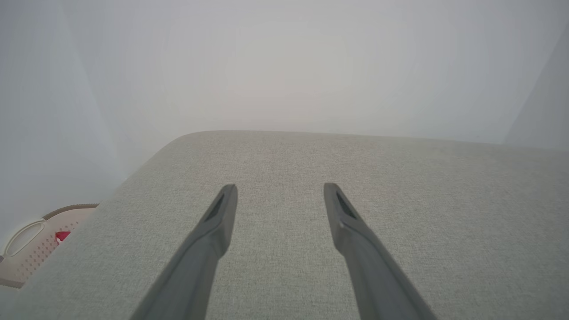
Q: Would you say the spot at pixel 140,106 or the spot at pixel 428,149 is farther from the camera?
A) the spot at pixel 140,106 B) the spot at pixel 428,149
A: A
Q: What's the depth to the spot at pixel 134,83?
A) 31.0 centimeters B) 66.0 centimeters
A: B
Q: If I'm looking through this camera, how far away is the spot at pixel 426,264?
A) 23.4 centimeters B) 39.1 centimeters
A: A
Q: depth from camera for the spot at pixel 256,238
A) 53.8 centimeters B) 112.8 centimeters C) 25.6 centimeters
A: C
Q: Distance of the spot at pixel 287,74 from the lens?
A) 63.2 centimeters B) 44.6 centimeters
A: A
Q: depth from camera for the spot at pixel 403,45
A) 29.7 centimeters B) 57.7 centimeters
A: B
